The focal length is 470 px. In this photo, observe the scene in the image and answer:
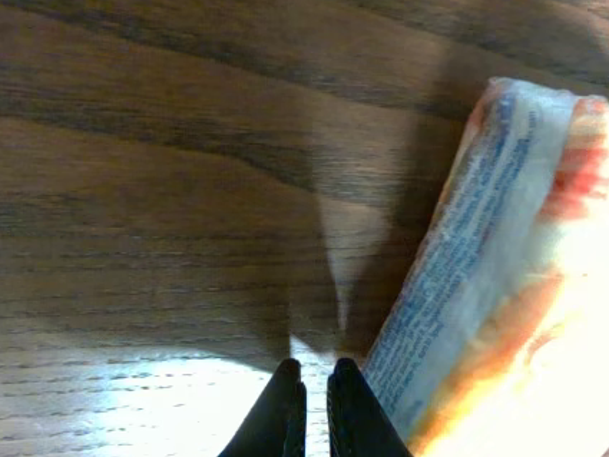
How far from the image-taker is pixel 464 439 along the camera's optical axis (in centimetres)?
8.0

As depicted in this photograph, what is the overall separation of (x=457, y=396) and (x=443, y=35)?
6.3 cm

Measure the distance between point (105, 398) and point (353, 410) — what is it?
52 millimetres

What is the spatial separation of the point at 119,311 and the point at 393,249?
5.5 centimetres

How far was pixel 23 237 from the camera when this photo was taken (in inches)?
3.01

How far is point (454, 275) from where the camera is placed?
79mm

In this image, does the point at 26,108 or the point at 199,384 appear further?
the point at 199,384

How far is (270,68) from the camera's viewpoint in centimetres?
7.6

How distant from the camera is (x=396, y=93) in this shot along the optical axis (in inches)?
3.31

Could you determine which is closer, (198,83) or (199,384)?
(198,83)

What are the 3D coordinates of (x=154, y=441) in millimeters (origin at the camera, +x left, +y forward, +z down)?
(32, 100, 45)

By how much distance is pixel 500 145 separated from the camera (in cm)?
7.6

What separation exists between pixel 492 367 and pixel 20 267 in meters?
0.079

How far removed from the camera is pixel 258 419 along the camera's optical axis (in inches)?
2.68

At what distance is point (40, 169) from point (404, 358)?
0.069 m

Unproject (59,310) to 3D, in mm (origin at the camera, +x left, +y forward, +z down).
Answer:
(43, 83, 14)

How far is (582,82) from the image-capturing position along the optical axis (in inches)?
3.68

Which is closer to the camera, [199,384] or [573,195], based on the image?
[573,195]

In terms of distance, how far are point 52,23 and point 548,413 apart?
0.101 metres

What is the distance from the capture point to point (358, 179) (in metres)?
0.089

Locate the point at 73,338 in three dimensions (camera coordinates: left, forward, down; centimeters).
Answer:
(4.2, 8.6, 2.0)
